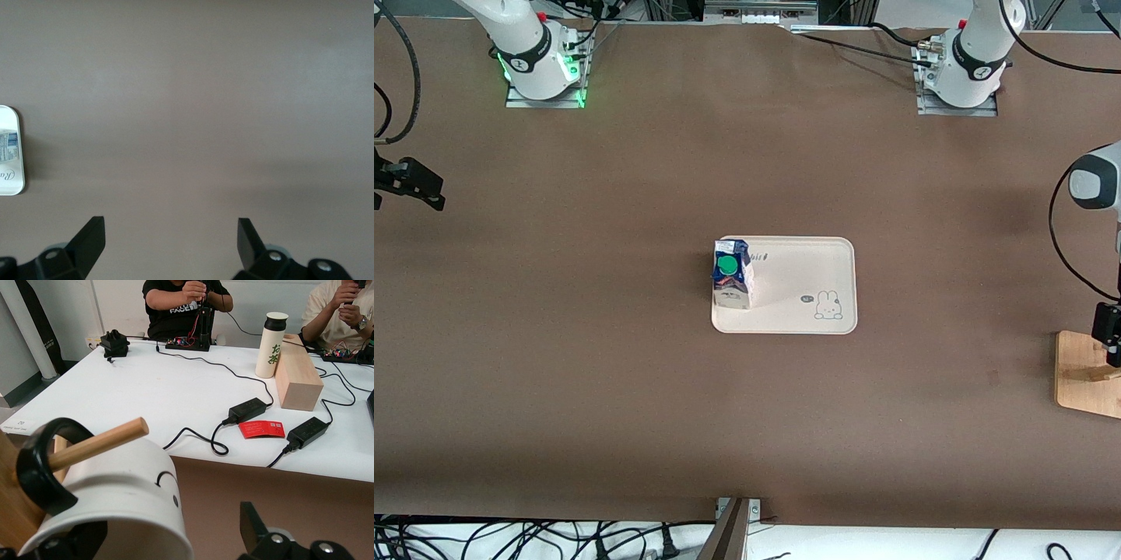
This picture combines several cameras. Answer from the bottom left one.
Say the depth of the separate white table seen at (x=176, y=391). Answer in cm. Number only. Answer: 75.2
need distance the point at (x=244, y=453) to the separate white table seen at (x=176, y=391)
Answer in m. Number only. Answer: 0.322
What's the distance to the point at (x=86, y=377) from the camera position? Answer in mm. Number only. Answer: 812
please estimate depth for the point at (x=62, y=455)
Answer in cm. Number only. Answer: 11.7
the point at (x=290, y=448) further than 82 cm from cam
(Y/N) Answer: N
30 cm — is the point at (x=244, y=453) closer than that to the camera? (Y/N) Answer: N
